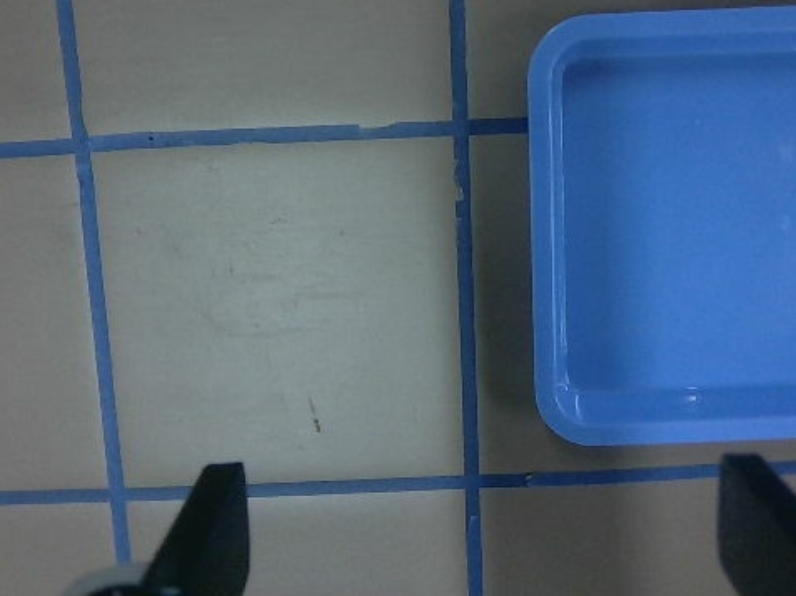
**Question:** If I wanted my jaws lined up with the tray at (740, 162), how far would I slide sideways? [mm]
**Answer:** right: 193 mm

**Question:** Moving forward 710 mm along where it's aimed, does the hand stay short of the tray? (Y/N)
**Answer:** N

**Question:** For the gripper to line up with the tray, what vertical move in the tool frame is needed? [mm]
**Answer:** up: 45 mm

